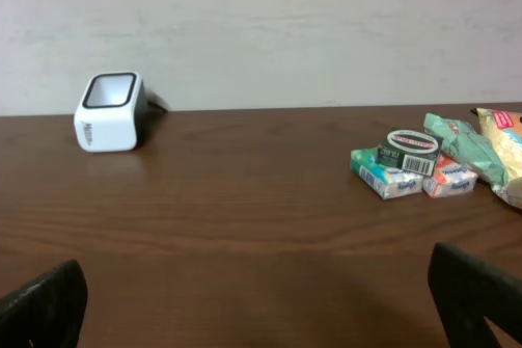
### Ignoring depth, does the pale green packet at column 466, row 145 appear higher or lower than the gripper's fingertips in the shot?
higher

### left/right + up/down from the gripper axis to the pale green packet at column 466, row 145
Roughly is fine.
10 in right; 3 in down

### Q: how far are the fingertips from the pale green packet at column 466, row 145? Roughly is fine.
16 in

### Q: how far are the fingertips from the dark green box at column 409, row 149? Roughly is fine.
13 in

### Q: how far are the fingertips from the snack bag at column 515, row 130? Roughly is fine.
18 in

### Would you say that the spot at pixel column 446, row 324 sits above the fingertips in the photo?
no

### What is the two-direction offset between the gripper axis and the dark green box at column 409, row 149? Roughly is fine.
7 in right; 3 in down

